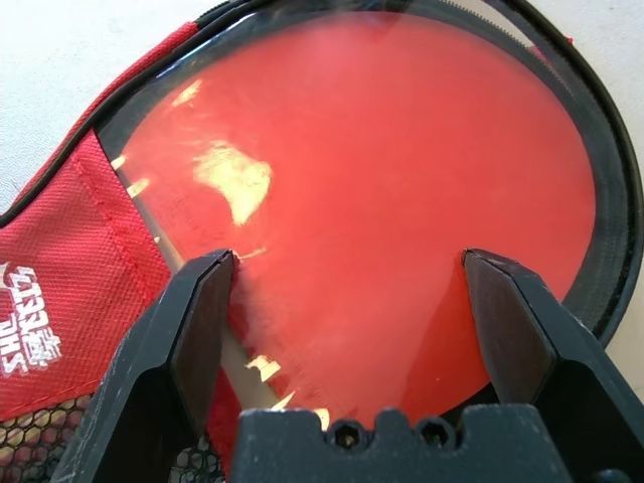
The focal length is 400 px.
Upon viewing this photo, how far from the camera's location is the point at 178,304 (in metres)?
0.085

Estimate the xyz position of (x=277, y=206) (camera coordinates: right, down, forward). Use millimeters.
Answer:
(-13, -11, 127)

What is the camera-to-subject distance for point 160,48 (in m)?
0.137

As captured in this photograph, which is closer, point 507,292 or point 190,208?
point 507,292

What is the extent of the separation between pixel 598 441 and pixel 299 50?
0.141m

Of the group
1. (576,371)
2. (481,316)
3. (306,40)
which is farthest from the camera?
(306,40)

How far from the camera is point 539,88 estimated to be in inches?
5.29

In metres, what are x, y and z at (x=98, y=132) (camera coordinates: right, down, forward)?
(-0.072, -0.036, 0.129)

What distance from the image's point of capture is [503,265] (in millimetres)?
98

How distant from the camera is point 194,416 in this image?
0.080 meters

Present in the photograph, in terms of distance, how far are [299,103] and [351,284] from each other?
0.066 m

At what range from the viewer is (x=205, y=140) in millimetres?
136

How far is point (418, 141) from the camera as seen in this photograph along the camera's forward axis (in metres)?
0.131

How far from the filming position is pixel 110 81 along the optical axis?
0.148 meters

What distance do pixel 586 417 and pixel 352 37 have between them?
134 mm

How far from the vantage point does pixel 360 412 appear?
10.9 cm

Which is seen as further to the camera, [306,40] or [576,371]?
[306,40]

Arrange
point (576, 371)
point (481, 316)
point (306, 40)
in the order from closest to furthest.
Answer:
point (576, 371), point (481, 316), point (306, 40)

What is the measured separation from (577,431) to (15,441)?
0.396 feet

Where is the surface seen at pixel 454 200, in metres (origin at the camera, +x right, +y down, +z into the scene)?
(0.043, -0.013, 0.125)

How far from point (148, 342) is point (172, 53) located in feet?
0.357

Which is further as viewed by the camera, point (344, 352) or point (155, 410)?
point (344, 352)

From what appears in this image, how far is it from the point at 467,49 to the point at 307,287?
0.336ft
